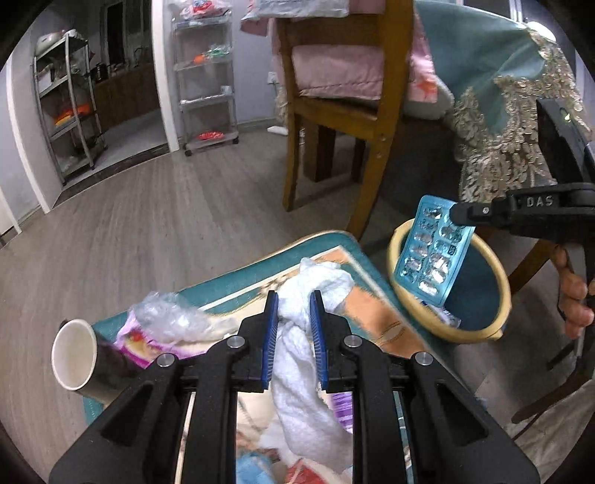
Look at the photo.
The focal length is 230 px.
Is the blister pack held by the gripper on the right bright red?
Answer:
No, the blister pack is blue.
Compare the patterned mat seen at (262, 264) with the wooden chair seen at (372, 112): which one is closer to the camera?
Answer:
patterned mat
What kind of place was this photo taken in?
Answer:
A room in a home
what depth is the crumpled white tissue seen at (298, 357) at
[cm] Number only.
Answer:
10.2
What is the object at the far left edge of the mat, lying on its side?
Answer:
It is a dark cup or mug with a pale inside.
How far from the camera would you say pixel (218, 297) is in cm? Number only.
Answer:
30.6
